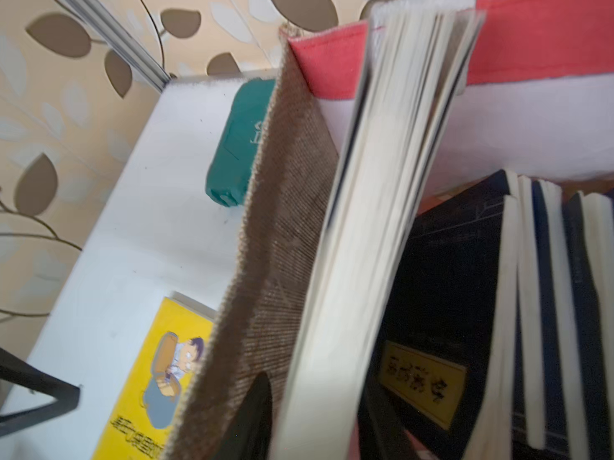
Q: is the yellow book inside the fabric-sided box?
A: no, it's outside it
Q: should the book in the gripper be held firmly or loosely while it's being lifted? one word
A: firmly
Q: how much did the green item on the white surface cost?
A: i can't tell its price from the photo.
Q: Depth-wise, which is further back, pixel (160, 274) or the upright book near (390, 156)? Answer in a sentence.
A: I think pixel (160, 274).
